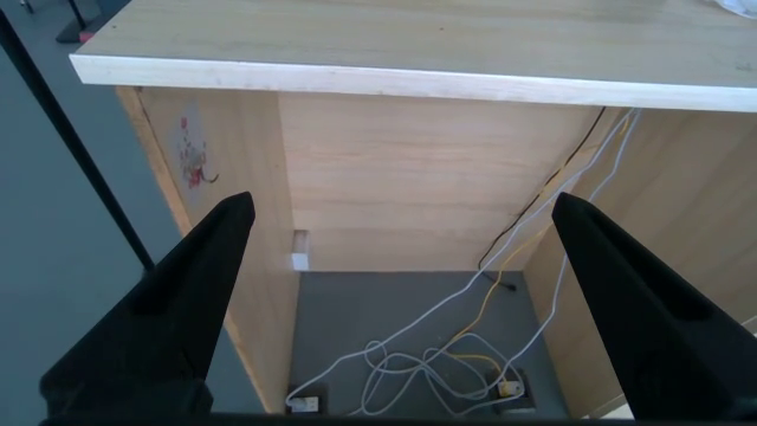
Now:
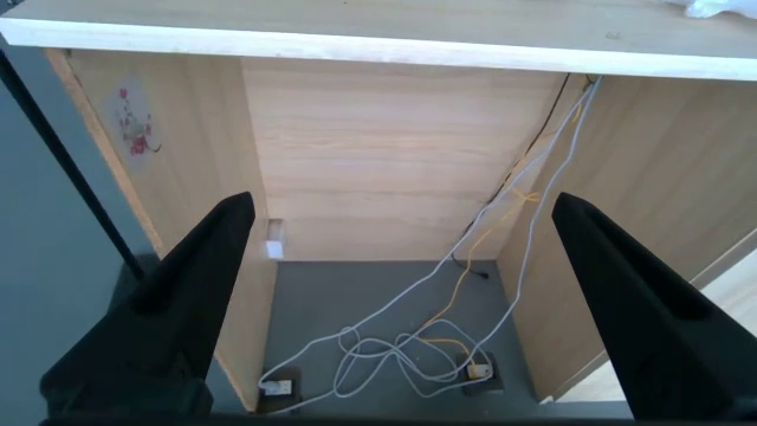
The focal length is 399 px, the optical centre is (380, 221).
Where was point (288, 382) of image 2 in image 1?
[314, 399]
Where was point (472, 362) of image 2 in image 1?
[504, 380]
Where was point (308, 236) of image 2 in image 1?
[333, 247]
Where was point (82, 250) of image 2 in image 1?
[100, 259]
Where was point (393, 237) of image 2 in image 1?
[420, 248]
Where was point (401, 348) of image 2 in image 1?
[429, 363]
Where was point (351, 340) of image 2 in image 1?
[379, 355]
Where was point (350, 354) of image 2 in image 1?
[378, 370]
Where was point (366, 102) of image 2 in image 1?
[402, 113]
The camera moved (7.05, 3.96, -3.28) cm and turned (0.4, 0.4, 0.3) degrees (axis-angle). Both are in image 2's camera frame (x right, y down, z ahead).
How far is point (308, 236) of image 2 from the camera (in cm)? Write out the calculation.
Same point in image 1: (333, 247)
Lens distortion: small
Without the rotation = (333, 247) rotated by (-0.4, -0.4, -0.3) degrees = (330, 250)
Shift in x = 330 − 308 = 22 px
Pixels from centre = 330 − 380 = -50 px
Depth = (focal length × move right − pixels from centre × move ahead) ÷ shift = (399 × 7.05 − (-50) × (-3.28)) ÷ 22 = (2812.95 − 164) ÷ 22 = 2648.95 ÷ 22 = 120.4 cm
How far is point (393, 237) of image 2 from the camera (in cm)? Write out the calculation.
Same point in image 1: (420, 248)
Lens distortion: small
Without the rotation = (420, 248) rotated by (-0.4, -0.4, -0.3) degrees = (417, 251)
Shift in x = 417 − 393 = 24 px
Pixels from centre = 417 − 380 = 37 px
Depth = (focal length × move right − pixels from centre × move ahead) ÷ shift = (399 × 7.05 − 37 × (-3.28)) ÷ 24 = (2812.95 − (-121.36)) ÷ 24 = 2934.31 ÷ 24 = 122.3 cm
